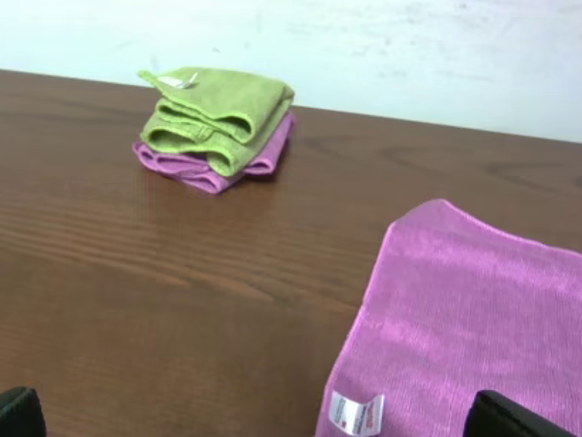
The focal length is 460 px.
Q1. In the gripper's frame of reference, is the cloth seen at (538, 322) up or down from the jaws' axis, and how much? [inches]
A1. In the gripper frame, the vertical correction needed to align with the cloth seen at (538, 322) is 4.6 inches down.

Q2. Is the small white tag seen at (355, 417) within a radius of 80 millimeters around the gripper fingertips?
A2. No

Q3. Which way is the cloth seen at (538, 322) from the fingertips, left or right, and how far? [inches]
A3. 8.1 inches to the right.

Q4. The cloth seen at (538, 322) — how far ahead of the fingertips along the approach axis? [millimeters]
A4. Around 200 millimeters forward.

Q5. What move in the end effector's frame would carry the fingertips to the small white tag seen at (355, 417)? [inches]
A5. You'd move 2.4 inches to the right, 5.1 inches down and 4.8 inches forward.

